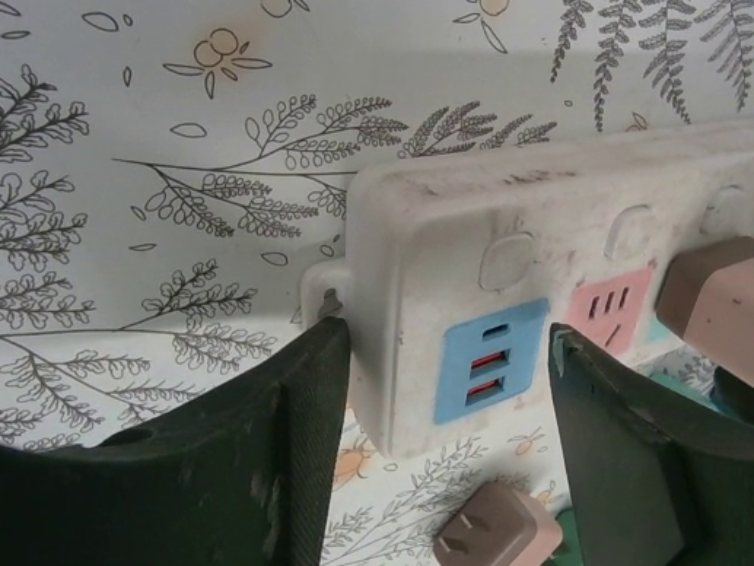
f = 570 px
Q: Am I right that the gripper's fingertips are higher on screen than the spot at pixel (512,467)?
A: Yes.
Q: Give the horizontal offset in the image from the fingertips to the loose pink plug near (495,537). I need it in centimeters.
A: Best guess: 2.0 cm right.
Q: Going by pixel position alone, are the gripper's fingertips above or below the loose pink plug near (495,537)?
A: In the picture, the gripper's fingertips are above the loose pink plug near (495,537).
